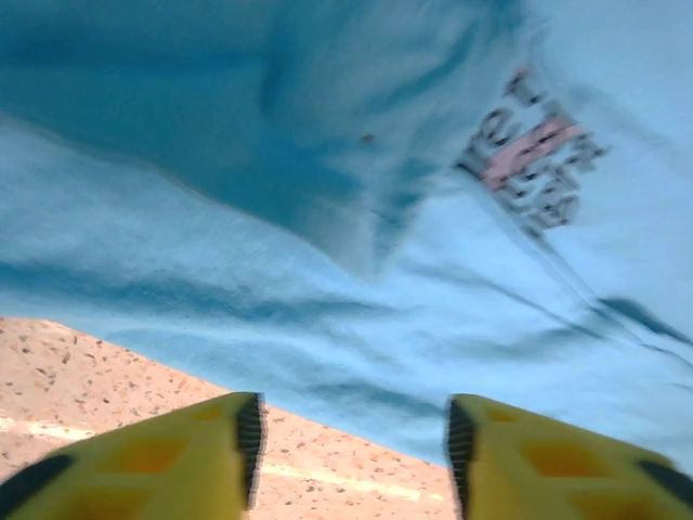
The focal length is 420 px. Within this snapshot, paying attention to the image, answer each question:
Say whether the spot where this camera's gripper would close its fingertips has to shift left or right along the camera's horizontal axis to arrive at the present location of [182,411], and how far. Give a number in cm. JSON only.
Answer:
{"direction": "left", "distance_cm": 3.2}

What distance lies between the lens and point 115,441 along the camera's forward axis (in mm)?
67

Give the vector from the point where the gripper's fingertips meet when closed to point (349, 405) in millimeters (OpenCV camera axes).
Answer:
(0, 32, 97)

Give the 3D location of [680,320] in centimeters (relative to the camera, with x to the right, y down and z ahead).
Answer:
(18.4, 3.3, 22.9)

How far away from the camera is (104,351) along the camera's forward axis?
0.149m

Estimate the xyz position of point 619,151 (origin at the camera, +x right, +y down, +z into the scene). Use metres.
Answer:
(0.114, -0.045, 0.174)

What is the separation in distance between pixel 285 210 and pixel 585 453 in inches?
4.30

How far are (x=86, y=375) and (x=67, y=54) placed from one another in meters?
0.106

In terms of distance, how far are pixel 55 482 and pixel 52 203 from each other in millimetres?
98

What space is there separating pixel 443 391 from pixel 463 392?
0.040 ft

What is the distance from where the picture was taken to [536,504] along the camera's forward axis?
0.172ft

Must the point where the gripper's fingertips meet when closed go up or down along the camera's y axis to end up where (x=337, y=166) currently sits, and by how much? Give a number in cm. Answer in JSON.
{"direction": "up", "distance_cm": 6.6}

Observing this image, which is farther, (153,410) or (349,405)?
(349,405)

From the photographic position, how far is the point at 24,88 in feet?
0.368

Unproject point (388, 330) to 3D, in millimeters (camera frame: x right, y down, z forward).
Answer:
(18, 30, 179)

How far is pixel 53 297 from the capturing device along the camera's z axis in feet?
0.451

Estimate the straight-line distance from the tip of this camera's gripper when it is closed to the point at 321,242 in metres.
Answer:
0.074

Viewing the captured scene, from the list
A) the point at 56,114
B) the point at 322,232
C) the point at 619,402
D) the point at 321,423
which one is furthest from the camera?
the point at 619,402

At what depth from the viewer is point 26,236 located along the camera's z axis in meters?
0.128

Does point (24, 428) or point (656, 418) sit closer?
point (24, 428)

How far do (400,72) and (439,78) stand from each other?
0.56 inches

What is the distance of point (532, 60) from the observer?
14.9 cm

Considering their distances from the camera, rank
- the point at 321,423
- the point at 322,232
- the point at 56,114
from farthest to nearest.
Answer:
the point at 321,423
the point at 322,232
the point at 56,114

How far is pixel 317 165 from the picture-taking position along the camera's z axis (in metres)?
0.141

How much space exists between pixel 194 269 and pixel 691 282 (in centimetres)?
24.5

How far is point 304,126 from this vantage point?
0.445 feet

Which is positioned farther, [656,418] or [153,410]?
[656,418]
